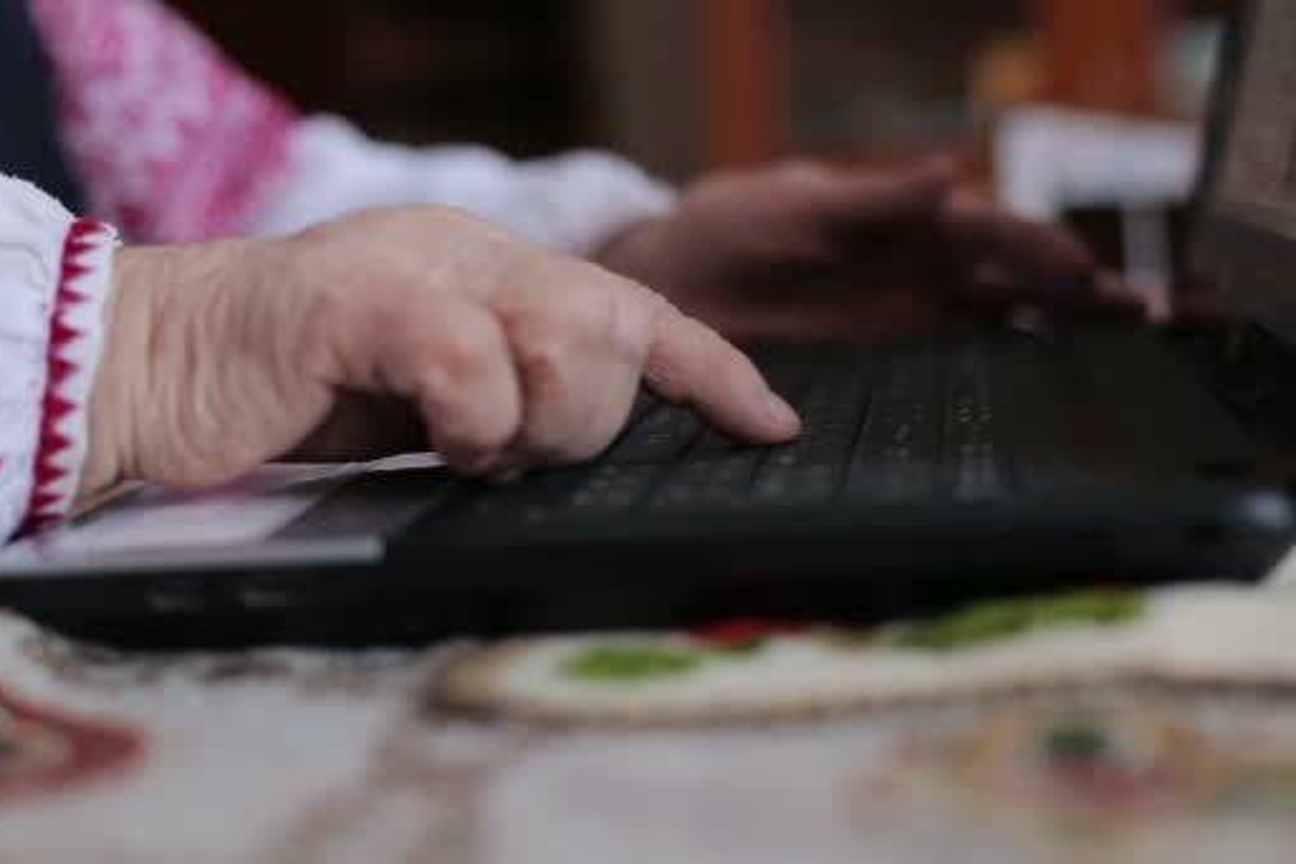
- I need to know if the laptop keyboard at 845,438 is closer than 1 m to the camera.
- yes
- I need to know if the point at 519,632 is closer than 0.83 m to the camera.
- yes
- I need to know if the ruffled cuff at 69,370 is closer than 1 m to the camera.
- yes
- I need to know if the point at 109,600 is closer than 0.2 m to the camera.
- no
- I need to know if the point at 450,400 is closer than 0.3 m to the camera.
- no
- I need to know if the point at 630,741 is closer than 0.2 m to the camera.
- no
